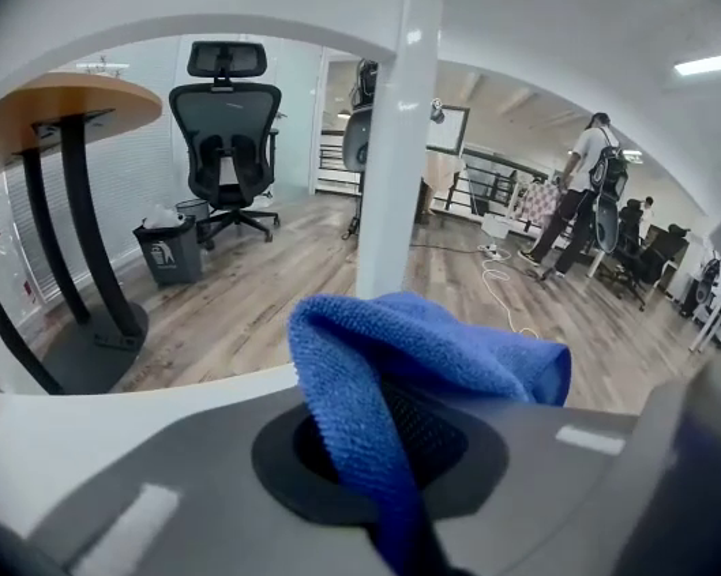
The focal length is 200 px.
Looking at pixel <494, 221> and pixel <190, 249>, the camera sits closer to pixel <190, 249>.
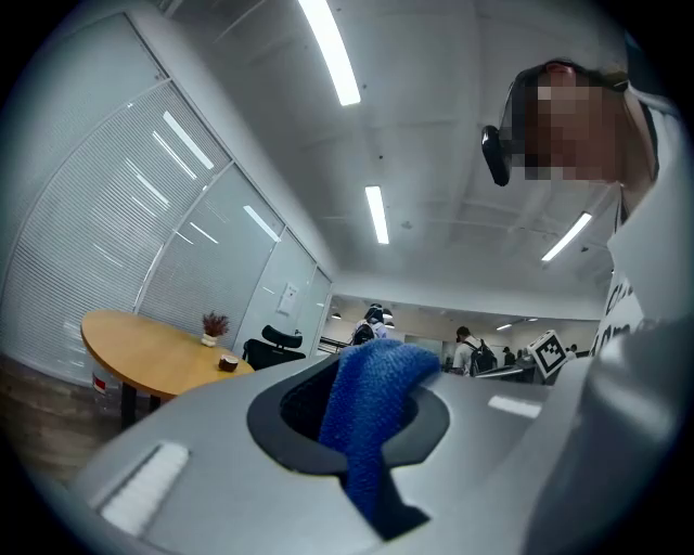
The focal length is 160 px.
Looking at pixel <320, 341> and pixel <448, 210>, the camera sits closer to pixel <448, 210>.
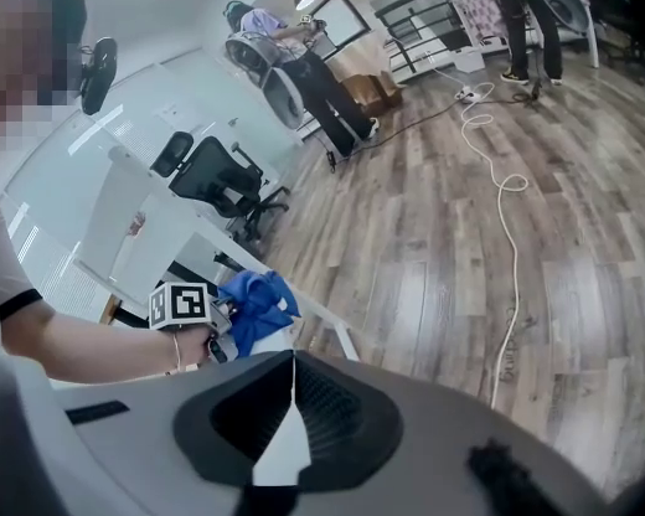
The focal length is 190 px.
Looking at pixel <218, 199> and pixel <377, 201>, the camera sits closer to pixel <377, 201>.
